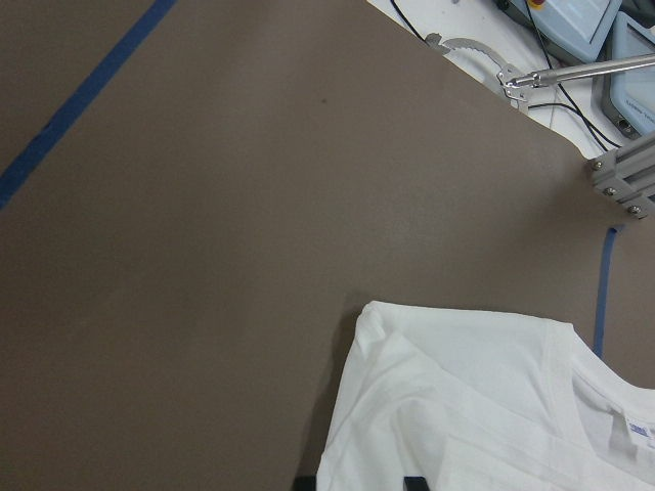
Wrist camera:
[request] Between pixel (57, 81) and pixel (521, 318), how much farther out is the latter? Use centimeters.
[reply] 8.6cm
[request] Between pixel (58, 223) and pixel (474, 36), how much farther out is the latter? Use centimeters.
[reply] 37.5cm
[request] Between pixel (42, 81) and pixel (608, 104), how much farther out is the latter? Use centimeters.
[reply] 41.7cm
